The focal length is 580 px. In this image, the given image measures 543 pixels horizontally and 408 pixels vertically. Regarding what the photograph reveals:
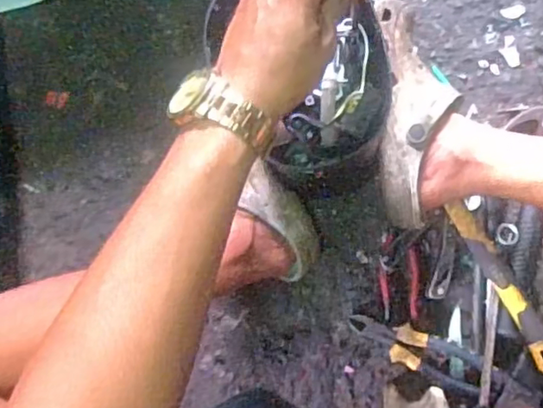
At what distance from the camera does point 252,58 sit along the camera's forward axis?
0.36m

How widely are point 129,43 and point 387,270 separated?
44.9cm

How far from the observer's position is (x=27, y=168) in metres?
0.78

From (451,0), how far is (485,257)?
336 mm

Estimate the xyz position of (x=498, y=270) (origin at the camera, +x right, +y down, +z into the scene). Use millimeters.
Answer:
(268, 78, 669)

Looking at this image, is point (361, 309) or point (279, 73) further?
point (361, 309)

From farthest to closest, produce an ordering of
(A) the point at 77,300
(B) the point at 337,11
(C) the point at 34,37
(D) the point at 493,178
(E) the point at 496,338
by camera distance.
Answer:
(C) the point at 34,37 → (E) the point at 496,338 → (D) the point at 493,178 → (B) the point at 337,11 → (A) the point at 77,300

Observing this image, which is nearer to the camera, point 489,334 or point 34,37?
point 489,334

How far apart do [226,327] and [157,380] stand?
428mm

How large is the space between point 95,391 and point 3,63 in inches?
23.78

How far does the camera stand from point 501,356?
69.3 centimetres

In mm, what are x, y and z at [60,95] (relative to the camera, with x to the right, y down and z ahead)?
(-273, -144, 779)

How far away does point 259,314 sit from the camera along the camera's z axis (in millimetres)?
745

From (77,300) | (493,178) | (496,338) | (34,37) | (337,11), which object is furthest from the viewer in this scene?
(34,37)

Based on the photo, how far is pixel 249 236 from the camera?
649 millimetres

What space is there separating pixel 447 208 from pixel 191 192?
1.428 ft

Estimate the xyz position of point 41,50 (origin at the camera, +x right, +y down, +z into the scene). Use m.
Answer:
(-0.298, -0.202, 0.773)

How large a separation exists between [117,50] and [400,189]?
424 millimetres

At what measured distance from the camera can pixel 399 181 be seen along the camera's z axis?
24.65 inches

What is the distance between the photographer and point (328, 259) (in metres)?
0.74

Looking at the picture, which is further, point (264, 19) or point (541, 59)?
point (541, 59)

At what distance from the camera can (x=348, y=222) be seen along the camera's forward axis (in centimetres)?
73.7

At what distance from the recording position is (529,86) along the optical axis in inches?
27.76
